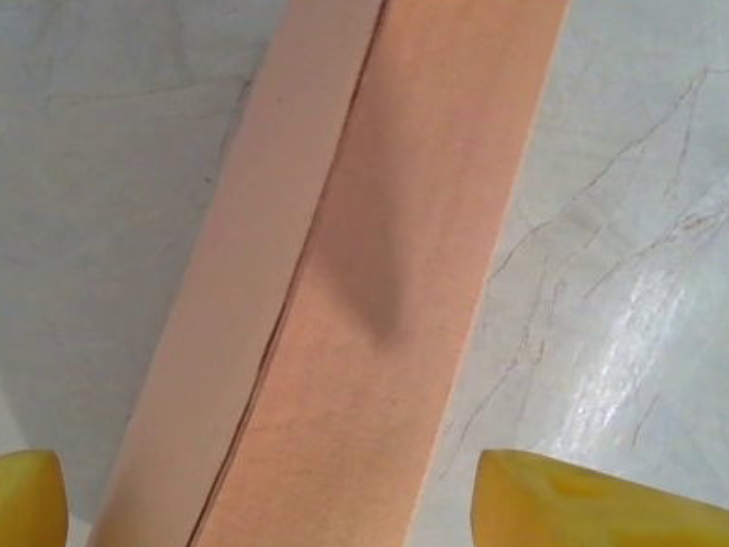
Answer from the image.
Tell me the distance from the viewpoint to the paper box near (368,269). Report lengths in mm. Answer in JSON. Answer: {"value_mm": 102}
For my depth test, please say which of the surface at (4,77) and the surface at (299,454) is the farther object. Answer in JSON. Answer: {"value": "surface at (4,77)"}
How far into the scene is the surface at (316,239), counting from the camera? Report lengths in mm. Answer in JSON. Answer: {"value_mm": 98}
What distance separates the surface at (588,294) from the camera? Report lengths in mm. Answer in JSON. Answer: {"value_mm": 225}
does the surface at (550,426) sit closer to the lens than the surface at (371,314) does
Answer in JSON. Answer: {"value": false}
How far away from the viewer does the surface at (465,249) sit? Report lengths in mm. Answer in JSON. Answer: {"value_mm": 109}
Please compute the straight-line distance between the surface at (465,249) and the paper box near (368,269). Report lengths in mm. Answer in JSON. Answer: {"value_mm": 16}
